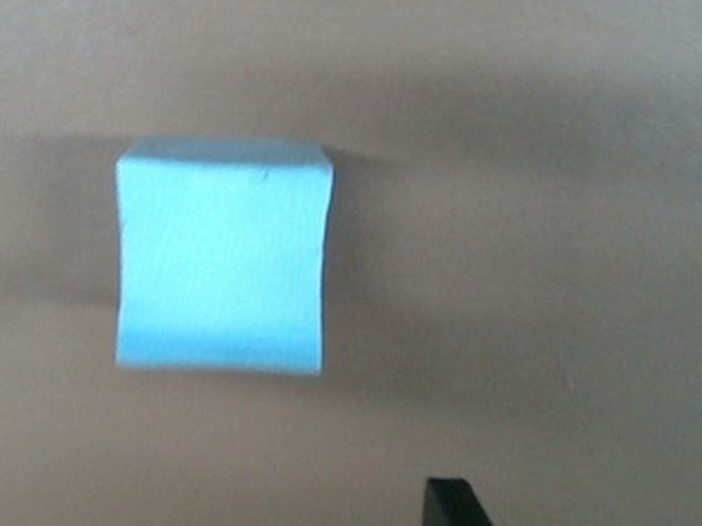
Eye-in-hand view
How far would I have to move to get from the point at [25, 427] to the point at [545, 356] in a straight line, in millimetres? 186
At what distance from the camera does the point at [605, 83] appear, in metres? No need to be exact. 0.30
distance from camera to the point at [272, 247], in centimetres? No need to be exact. 23
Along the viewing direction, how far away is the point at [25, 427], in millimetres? 301
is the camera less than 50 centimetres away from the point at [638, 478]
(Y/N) Y
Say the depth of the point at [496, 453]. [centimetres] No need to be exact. 32
